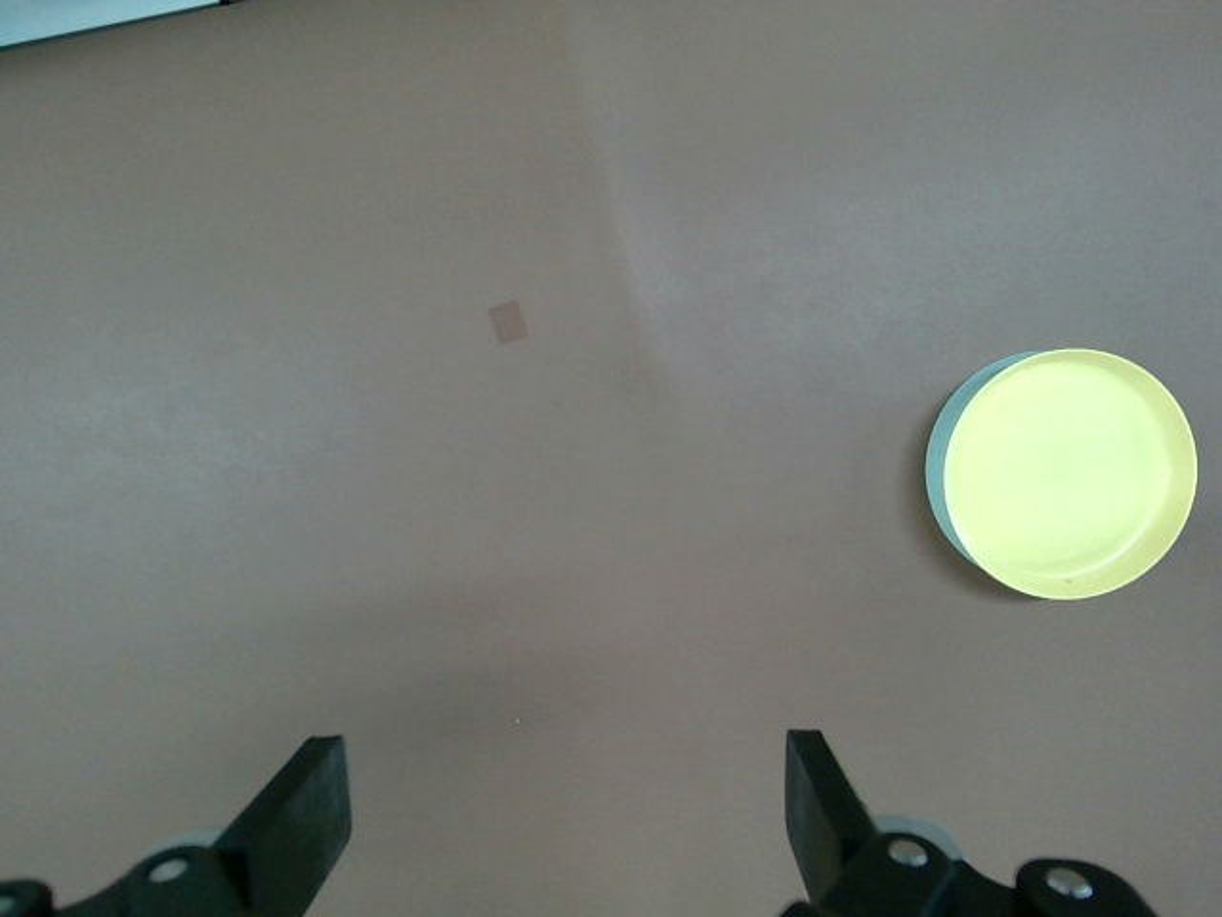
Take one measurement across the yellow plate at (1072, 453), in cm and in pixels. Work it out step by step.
Physical size ≈ 18.8 cm
Opposite edges: (1071, 350), (1071, 598)
Size in the image = 598 - 350 = 248 px
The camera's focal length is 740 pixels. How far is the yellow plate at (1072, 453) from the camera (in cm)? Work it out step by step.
Depth = focal length * physical size / size in the image = 740 * 18.8 / 248 = 56.1 cm
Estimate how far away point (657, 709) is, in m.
0.592
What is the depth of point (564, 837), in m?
0.601
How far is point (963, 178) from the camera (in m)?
0.560
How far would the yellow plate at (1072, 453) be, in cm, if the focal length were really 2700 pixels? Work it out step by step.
Depth = focal length * physical size / size in the image = 2700 * 18.8 / 248 = 204.7 cm
